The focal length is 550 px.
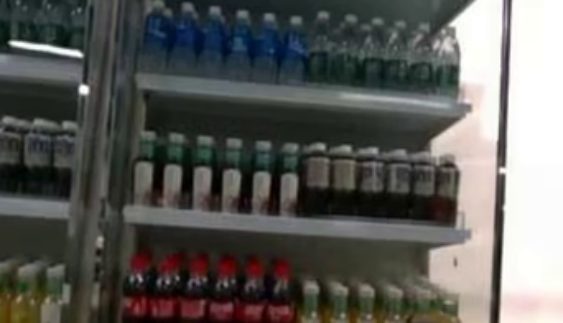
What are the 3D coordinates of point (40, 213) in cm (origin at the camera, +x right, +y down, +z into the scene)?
(-56.4, 12.3, 127.6)

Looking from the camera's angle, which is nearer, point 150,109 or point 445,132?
point 150,109

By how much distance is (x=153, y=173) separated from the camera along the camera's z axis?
4.478 feet

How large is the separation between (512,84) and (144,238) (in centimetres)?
142.8

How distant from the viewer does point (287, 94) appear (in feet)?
4.64

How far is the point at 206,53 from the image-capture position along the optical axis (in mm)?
1451

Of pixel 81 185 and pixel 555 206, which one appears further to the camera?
pixel 555 206

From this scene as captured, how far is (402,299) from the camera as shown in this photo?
1.36 metres

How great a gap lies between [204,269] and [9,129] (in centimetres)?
58.2

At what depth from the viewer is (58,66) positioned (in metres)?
1.34

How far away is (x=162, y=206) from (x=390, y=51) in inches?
28.24

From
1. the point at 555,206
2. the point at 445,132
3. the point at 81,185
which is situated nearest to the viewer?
the point at 81,185

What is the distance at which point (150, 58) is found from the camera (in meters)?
1.42

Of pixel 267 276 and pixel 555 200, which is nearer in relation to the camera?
pixel 267 276

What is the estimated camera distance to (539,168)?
2009 millimetres

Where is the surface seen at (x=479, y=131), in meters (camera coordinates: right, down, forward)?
(0.624, -0.093, 1.726)

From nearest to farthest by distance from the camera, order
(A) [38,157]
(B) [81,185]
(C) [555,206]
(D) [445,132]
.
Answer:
(B) [81,185]
(A) [38,157]
(D) [445,132]
(C) [555,206]

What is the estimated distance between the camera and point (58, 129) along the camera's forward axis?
4.484 feet

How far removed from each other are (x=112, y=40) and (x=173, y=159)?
307 millimetres

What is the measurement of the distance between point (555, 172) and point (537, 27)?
0.55 metres

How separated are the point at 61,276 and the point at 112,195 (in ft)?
0.76

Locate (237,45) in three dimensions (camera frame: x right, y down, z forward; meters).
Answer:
(-0.112, -0.294, 1.443)

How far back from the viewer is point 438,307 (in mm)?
1363
